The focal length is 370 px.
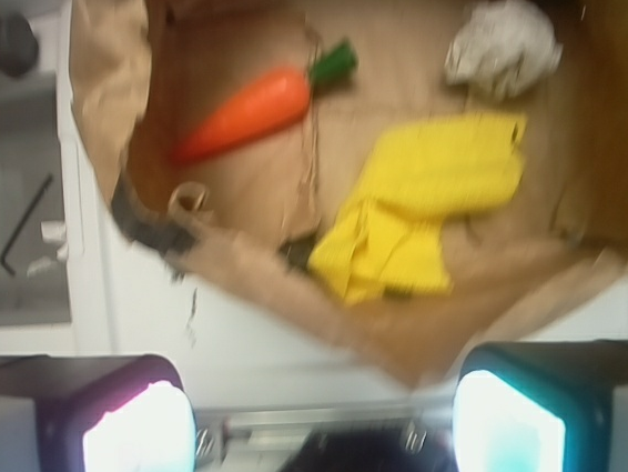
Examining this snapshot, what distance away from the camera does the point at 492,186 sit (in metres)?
0.23

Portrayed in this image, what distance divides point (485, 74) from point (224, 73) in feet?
0.54

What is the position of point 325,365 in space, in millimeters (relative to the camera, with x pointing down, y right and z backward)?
(87, 8, -244)

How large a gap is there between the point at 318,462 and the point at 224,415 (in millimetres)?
72

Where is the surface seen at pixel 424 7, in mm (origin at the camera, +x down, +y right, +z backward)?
(-154, 74, -243)

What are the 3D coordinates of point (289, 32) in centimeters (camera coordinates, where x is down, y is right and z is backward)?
(-13.4, -1.6, -24.0)

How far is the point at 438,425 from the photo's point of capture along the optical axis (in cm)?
22.6

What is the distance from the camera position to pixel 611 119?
20.8cm

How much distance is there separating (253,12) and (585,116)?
22.5 cm

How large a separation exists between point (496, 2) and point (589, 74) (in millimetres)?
79

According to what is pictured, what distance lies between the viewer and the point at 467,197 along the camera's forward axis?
22.2 cm

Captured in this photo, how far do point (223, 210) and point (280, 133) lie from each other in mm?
63

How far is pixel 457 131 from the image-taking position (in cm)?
23.8

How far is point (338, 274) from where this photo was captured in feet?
0.70

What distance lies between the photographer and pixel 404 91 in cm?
24.6

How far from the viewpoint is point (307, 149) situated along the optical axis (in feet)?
0.80

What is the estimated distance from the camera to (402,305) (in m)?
0.22

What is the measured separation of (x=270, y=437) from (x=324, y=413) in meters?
0.04
